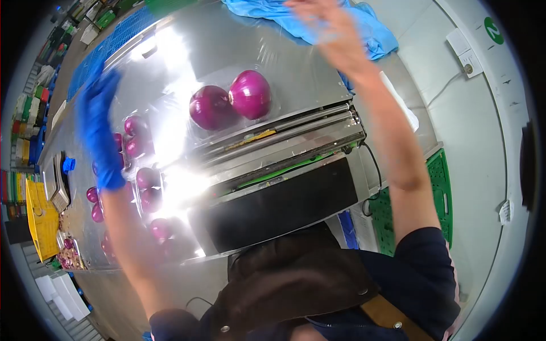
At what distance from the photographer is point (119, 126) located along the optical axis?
504 mm

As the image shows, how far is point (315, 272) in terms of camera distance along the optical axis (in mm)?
217

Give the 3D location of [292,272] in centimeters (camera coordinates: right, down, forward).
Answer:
(3.9, 16.2, 23.0)

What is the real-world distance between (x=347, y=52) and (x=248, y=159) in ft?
0.886

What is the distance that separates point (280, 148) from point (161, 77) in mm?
568

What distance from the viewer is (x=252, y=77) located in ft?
0.938

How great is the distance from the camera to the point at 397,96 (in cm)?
51.2

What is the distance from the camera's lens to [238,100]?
288mm

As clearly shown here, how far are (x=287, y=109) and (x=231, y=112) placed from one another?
0.118m

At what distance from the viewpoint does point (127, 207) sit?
449mm

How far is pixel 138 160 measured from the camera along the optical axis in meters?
0.525

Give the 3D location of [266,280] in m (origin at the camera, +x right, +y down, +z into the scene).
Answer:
(-0.001, 0.172, 0.225)

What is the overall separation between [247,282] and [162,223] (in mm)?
392

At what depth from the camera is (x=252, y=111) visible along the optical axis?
0.300 m

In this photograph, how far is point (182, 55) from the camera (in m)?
0.519

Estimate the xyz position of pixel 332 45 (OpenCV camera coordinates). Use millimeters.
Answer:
(76, -140, 157)
